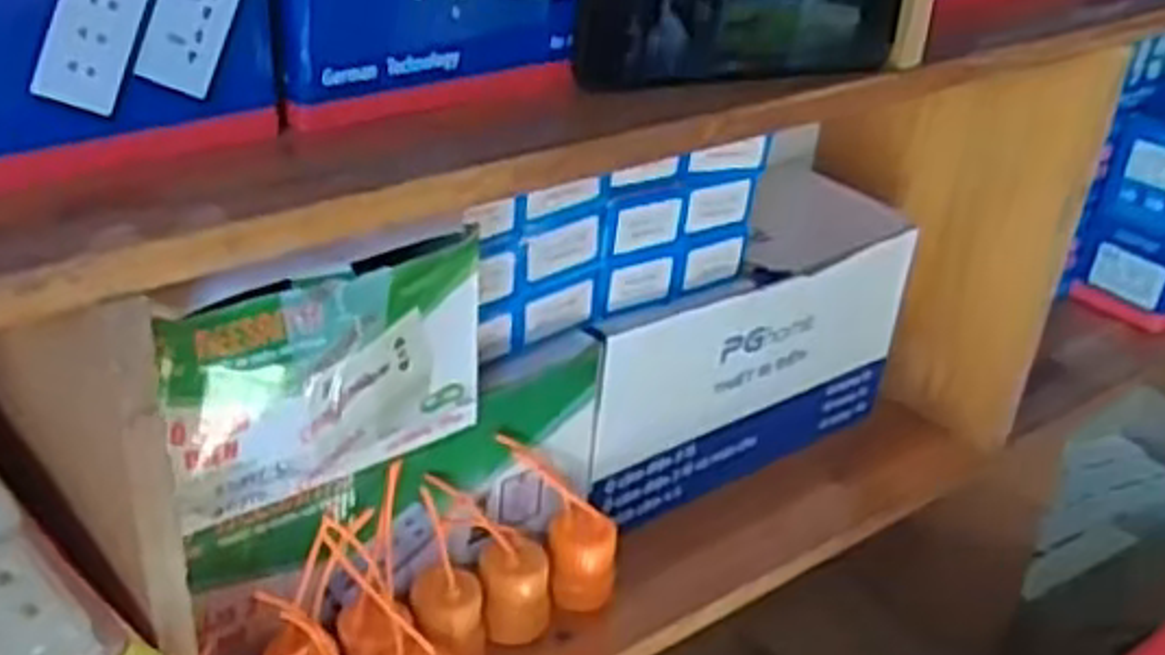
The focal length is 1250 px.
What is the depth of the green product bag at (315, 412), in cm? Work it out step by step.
Endpoints: (166, 426), (478, 352)
Physical size ≈ 14.1 cm
Size in pixels = √((478 − 166)² + (426 − 352)²) = 321 px
Depth = focal length × physical size / size in pixels = 1250 × 14.1 / 321 = 54.9 cm
